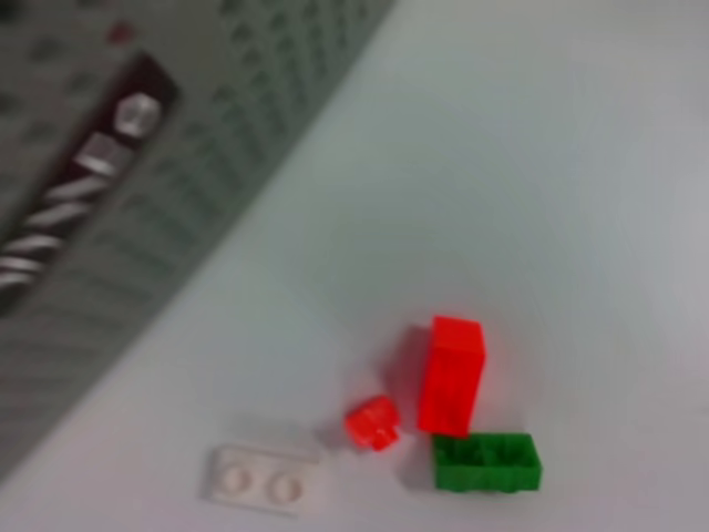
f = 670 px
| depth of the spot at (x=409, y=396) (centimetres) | 21.7 |
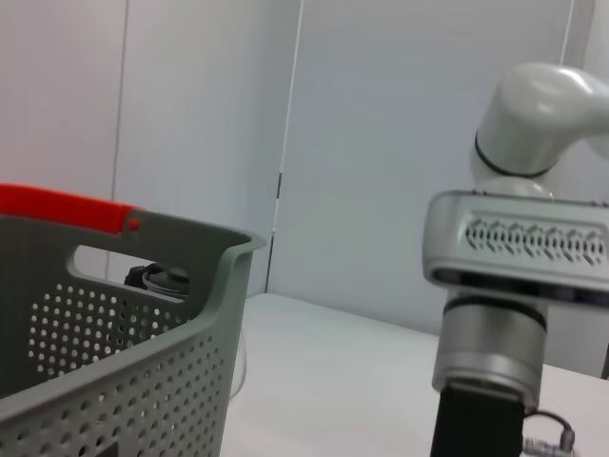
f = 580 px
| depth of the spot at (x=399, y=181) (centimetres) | 89.9 |
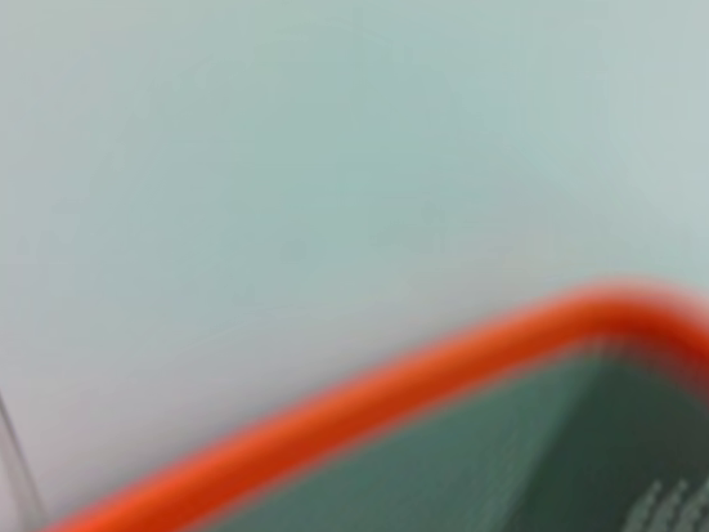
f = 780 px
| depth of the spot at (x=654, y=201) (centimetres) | 36.3 |
